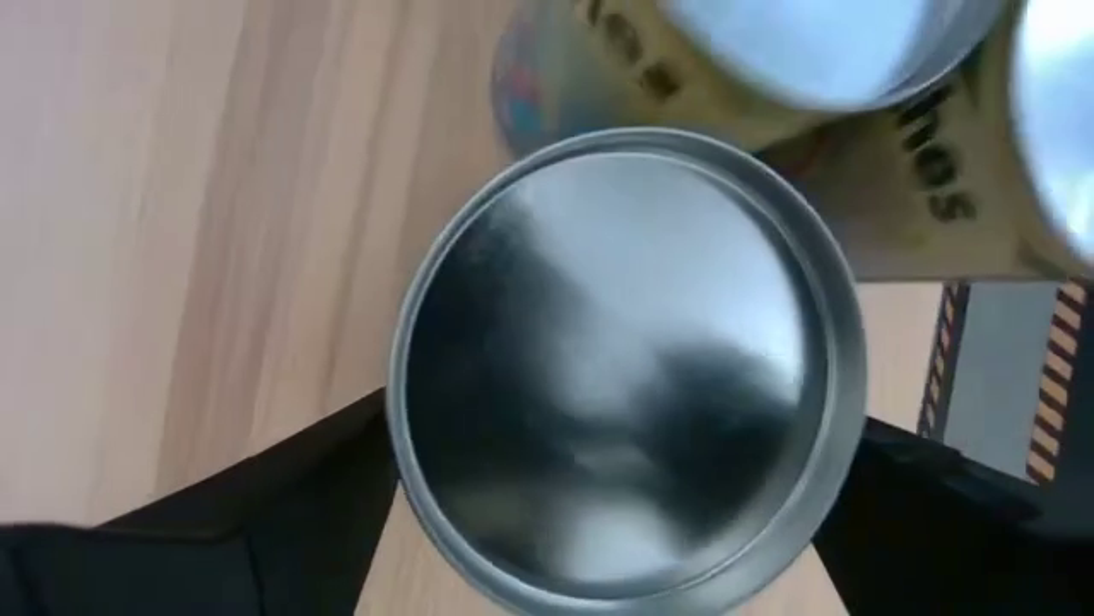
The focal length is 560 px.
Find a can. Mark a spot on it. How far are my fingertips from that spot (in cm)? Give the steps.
Where the fingertips would meet: at (597, 406), depth ≈ 10.9 cm
Can: at (628, 373), depth ≈ 8.2 cm
Forward = object depth - fingertip depth = 8.2 - 10.9 = -2.7 cm
Right of the fingertips ≈ 0.2 cm
Down from the fingertips ≈ -0.9 cm
Total distance = sqrt(forward^2 + right^2 + down^2) = sqrt((-2.7)^2 + 0.2^2 + (-0.9)^2) = 2.9 cm
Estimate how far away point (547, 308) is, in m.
0.081
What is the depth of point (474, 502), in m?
0.080
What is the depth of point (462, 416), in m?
0.079
